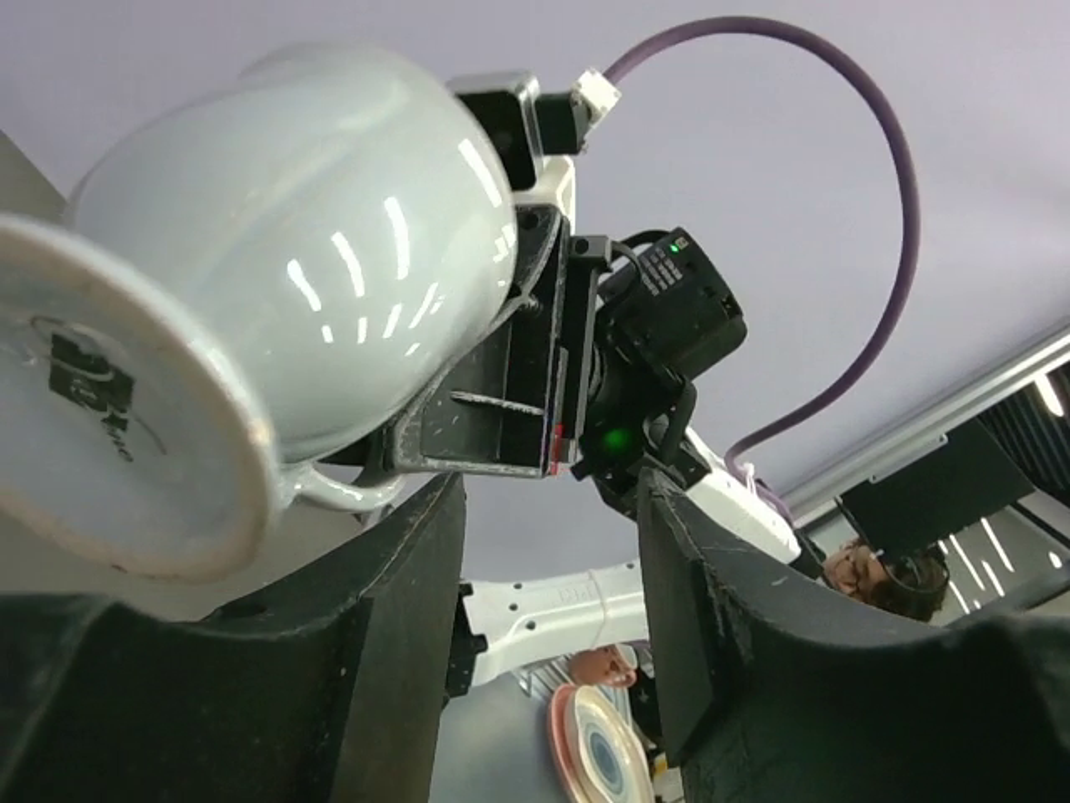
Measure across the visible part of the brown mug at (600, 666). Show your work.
Physical size ~ 10.2 cm
Edge pixels: (569, 666), (634, 666)
Size in pixels = 634 - 569 = 65 px
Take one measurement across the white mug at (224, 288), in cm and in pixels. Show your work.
Physical size ~ 9.8 cm
Edge pixels: (136, 132), (350, 511)
Size in pixels = sqrt((350 - 136)**2 + (511 - 132)**2) = 435 px
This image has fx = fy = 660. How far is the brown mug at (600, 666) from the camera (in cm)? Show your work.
Distance = focal length * physical size / size in pixels = 660 * 10.2 / 65 = 103.6 cm
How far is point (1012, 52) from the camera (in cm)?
66.6
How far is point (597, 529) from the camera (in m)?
0.862
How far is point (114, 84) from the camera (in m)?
0.645
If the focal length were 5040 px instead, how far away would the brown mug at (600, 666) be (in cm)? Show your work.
Distance = focal length * physical size / size in pixels = 5040 * 10.2 / 65 = 790.9 cm
